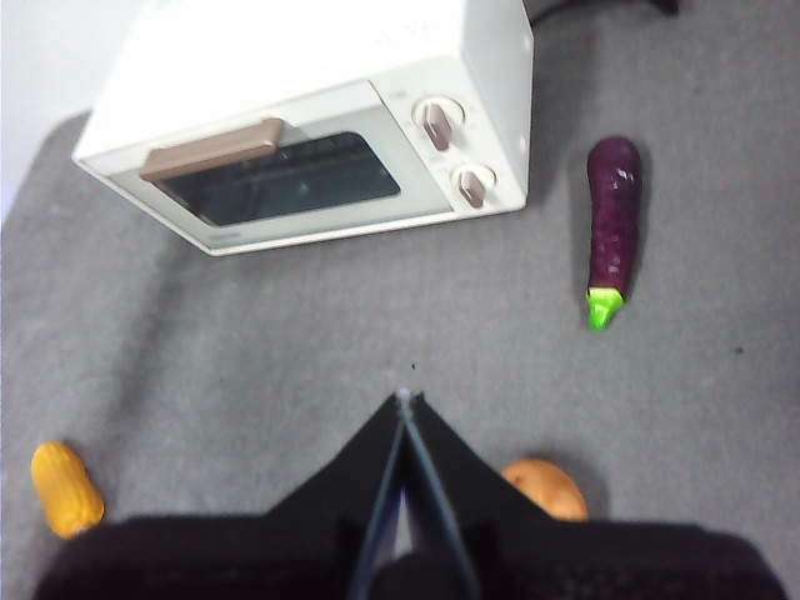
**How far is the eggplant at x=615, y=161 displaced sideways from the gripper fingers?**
0.17 m to the right

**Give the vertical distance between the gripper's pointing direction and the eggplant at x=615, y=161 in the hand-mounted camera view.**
0.01 m up

